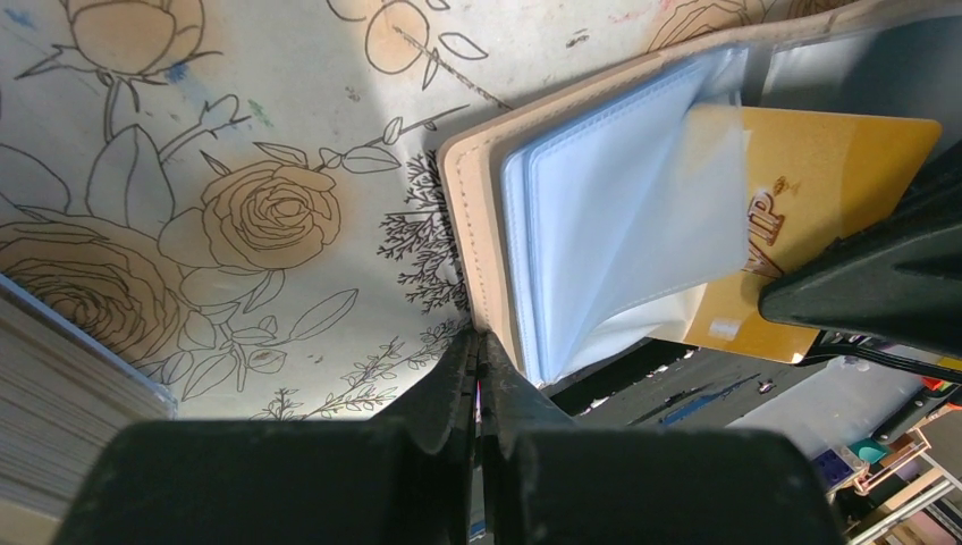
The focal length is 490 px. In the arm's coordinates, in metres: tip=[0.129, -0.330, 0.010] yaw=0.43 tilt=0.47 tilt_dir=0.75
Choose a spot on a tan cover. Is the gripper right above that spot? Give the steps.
Tan cover: at (475, 150)
Where the gripper would land: (473, 335)
Error right in the picture ≈ -0.001 m
Error up in the picture ≈ 0.064 m
Picture right, in the arm's axes = (cos(yaw), sin(yaw)) = (cos(0.43), sin(0.43)) = (0.909, 0.417)
Picture up, in the arm's axes = (-sin(yaw), cos(yaw)) = (-0.417, 0.909)
Move = error right × picture right + error up × picture up = -0.001 × (0.909, 0.417) + 0.064 × (-0.417, 0.909) = (-0.028, 0.058) m
Goal = tip + move = (0.129, -0.330) + (-0.028, 0.058) = (0.101, -0.272) m
Distance to move = √((-0.028)² + 0.058²) = 0.064 m
Lined up (within 0.02 m)? 0.064 ≥ 0.02, so no
